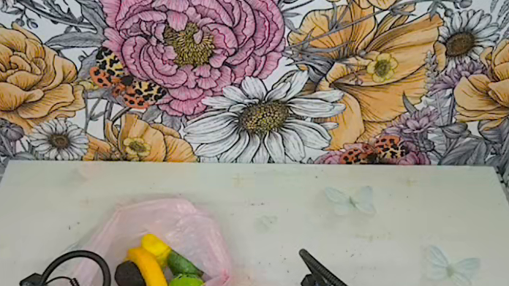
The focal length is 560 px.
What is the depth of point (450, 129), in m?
1.21
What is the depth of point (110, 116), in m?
1.17
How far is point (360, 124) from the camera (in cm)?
118.0
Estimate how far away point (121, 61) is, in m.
1.07
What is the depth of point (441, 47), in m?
1.05
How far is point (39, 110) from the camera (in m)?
1.16
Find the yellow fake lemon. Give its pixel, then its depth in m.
(151, 242), 1.036 m
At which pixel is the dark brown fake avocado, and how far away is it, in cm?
(127, 275), 99.5 cm
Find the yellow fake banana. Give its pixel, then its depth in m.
(154, 273), 0.987 m
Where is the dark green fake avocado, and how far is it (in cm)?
(179, 265), 100.9 cm
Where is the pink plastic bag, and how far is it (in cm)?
(167, 262), 103.3 cm
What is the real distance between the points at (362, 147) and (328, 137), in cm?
8.5
